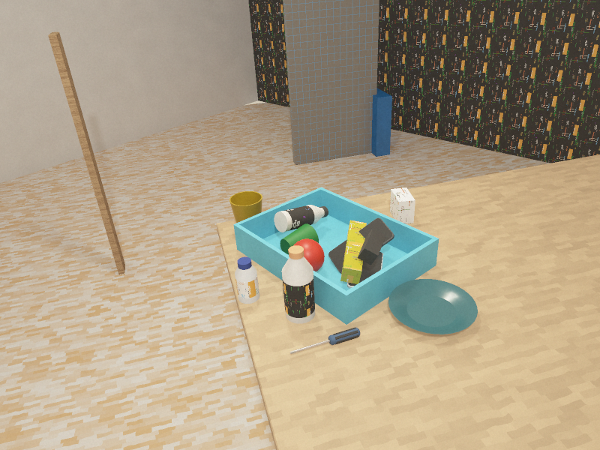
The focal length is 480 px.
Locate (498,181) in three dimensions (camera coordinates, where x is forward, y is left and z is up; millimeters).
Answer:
(1513, -628, 139)

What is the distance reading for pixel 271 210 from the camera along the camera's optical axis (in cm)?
126.2

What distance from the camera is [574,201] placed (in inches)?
54.01

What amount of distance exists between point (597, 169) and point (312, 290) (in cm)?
114.7

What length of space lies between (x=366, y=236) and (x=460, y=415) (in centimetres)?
47.1

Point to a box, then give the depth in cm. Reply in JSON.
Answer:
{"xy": [352, 253], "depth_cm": 108.7}

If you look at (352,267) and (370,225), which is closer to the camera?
(352,267)

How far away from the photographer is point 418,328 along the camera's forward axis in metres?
0.93

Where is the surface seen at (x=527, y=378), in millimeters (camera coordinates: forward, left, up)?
(830, -395, -266)

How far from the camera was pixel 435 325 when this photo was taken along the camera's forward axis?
95.0 centimetres

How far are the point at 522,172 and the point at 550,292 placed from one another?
0.64 meters

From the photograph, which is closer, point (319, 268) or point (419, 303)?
point (419, 303)

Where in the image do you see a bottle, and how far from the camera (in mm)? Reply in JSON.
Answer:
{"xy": [247, 281], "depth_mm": 1018}

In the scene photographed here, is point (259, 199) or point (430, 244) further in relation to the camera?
point (259, 199)

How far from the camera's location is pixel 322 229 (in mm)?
1306

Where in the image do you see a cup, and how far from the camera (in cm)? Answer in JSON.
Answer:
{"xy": [246, 199], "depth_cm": 133.0}

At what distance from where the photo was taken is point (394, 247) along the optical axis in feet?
3.96

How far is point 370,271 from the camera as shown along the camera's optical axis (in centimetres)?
110.8

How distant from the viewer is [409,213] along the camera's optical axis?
129.5 centimetres

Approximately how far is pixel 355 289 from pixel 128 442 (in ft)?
4.16

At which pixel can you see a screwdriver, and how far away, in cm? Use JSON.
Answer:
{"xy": [335, 339], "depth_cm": 91.5}
